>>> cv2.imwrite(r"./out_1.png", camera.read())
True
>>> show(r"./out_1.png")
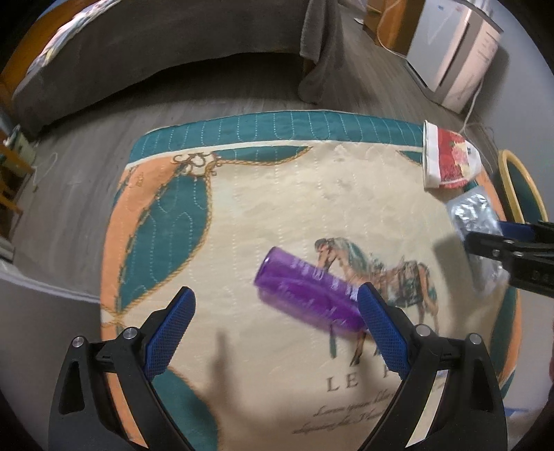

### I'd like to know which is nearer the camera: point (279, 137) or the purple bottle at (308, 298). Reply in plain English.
Of point (279, 137) and the purple bottle at (308, 298), the lower depth value goes to the purple bottle at (308, 298).

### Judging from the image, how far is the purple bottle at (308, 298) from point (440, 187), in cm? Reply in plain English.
The distance from the purple bottle at (308, 298) to point (440, 187) is 18.7 cm.

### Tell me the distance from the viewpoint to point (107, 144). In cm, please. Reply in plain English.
In camera coordinates, point (107, 144) has a depth of 52.8 cm.

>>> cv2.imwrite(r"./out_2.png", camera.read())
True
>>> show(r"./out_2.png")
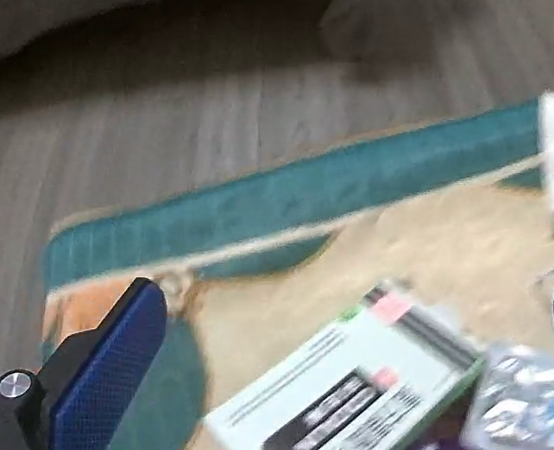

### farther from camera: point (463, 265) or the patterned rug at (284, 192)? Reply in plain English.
Comparing how far point (463, 265) and the patterned rug at (284, 192) are from the camera, the farther is the patterned rug at (284, 192).

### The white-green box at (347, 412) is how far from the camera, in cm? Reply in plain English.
From where the picture was taken, the white-green box at (347, 412) is about 20.8 cm away.

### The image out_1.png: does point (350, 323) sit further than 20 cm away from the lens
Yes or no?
no

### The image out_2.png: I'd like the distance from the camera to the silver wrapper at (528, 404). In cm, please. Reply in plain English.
The distance between the lens and the silver wrapper at (528, 404) is 21.0 cm.

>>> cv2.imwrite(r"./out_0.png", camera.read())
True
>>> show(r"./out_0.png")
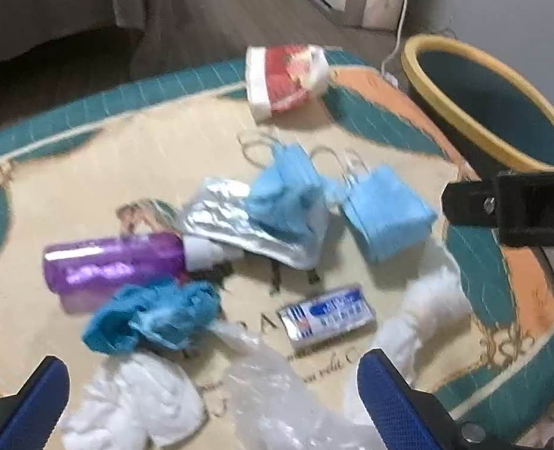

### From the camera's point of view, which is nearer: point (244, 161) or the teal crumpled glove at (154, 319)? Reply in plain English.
Looking at point (244, 161) and the teal crumpled glove at (154, 319), the camera sits closer to the teal crumpled glove at (154, 319).

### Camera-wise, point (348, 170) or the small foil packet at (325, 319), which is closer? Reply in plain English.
The nearer to the camera, of point (348, 170) and the small foil packet at (325, 319), is the small foil packet at (325, 319).

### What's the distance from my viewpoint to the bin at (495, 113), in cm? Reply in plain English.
Seen from the camera, the bin at (495, 113) lies at a depth of 47.7 cm.

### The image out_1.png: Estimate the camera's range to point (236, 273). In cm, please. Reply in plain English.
The camera's distance to point (236, 273) comes out to 16.2 cm.

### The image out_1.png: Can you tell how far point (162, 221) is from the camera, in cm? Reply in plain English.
Along the camera's viewing axis, point (162, 221) is 17.4 cm out.

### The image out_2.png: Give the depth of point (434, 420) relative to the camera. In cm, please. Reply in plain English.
Point (434, 420) is at a depth of 21.5 cm.

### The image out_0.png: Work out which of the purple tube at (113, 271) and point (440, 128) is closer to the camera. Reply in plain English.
Comparing the purple tube at (113, 271) with point (440, 128), the nearer to the camera is the purple tube at (113, 271).

